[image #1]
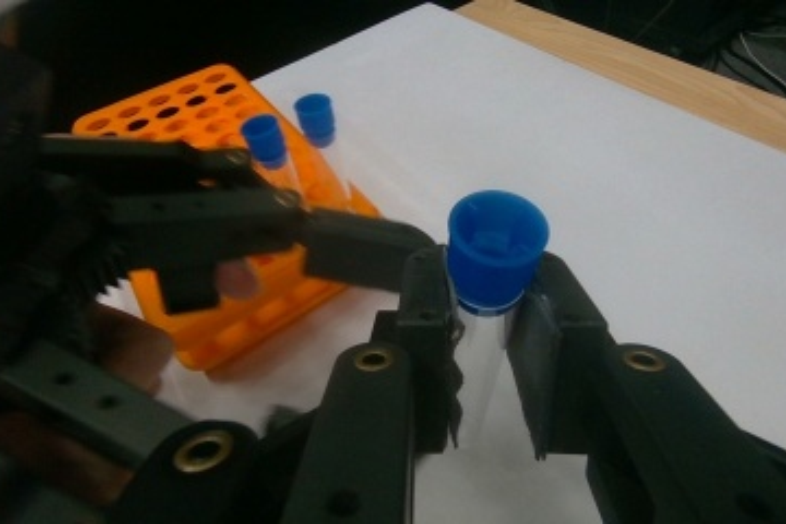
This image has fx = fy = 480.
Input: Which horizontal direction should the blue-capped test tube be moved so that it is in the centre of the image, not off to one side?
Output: right
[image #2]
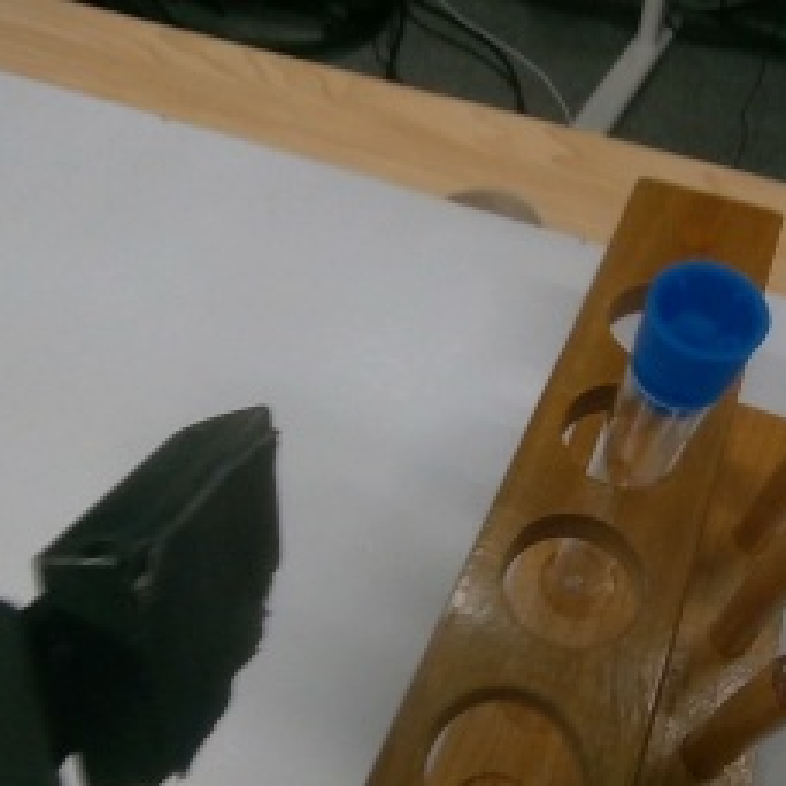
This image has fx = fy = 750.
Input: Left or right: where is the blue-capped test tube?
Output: right
